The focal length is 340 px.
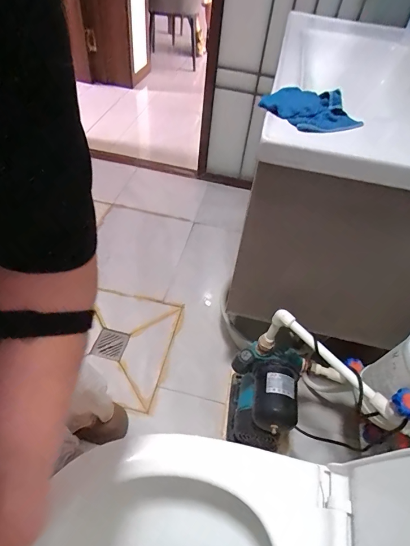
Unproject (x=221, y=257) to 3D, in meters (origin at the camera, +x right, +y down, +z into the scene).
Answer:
(0.070, -0.067, 1.474)

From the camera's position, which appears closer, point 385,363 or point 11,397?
point 11,397

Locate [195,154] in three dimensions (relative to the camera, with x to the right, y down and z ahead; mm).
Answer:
(-80, -954, 2748)

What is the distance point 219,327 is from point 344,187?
738mm

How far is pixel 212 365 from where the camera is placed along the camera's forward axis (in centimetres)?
113.1

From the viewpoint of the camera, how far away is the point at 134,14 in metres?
2.294

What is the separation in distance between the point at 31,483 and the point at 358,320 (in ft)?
2.751

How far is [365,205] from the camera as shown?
2.065ft

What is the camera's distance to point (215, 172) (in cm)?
176.0

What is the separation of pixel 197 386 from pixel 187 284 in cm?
54.0

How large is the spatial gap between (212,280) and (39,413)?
1.187 meters

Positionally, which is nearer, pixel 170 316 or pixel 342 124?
pixel 342 124

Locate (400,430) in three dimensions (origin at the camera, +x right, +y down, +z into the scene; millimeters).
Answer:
(367, 296, 640)

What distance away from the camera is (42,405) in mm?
299

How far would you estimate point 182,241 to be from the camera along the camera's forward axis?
1.591m

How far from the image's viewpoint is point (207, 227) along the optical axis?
1.537 meters

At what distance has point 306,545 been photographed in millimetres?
496

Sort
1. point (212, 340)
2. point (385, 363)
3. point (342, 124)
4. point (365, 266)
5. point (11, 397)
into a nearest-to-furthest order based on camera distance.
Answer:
point (11, 397) → point (342, 124) → point (385, 363) → point (365, 266) → point (212, 340)

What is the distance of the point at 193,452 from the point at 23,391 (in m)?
0.366

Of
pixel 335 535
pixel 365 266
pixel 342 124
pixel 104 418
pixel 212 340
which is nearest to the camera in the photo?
pixel 335 535

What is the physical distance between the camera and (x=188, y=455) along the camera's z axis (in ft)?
1.865

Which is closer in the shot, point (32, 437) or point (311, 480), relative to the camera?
point (32, 437)

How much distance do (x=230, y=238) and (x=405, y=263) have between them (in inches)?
32.01
